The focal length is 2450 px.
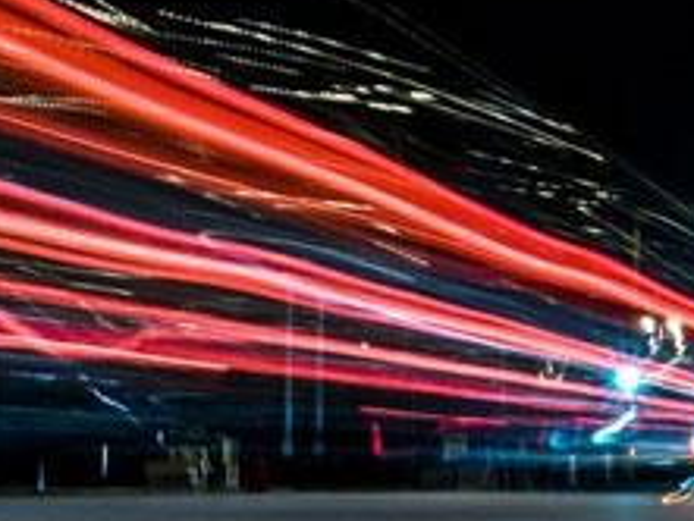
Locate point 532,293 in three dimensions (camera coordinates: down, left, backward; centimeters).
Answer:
(55, -308, -4156)

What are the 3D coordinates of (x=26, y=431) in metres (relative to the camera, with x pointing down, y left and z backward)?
(3.55, 6.62, -50.41)

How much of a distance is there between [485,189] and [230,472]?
29.9 ft

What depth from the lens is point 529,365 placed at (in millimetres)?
67335

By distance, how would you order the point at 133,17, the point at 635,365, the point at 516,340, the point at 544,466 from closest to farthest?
the point at 133,17 < the point at 516,340 < the point at 635,365 < the point at 544,466

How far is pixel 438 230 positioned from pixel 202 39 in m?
7.48

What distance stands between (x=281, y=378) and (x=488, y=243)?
30.7 metres

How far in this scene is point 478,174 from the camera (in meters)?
43.4

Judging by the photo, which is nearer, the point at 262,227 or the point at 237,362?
the point at 262,227

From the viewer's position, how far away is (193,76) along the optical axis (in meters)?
24.0

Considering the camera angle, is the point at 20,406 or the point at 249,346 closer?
the point at 20,406

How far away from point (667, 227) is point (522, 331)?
1825 centimetres

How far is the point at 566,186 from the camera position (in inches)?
1871

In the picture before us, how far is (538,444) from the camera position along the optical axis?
2355 inches

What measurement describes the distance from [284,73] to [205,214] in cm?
1338

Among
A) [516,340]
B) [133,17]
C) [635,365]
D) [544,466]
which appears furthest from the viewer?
[544,466]

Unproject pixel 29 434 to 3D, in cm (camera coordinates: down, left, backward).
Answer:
(363, 657, -5058)

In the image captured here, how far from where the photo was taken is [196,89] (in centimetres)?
2416

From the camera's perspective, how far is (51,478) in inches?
1871

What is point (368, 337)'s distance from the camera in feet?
209

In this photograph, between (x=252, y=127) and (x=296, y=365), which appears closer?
(x=252, y=127)

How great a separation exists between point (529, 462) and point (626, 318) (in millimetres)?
5307

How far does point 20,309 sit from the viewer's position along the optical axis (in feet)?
173
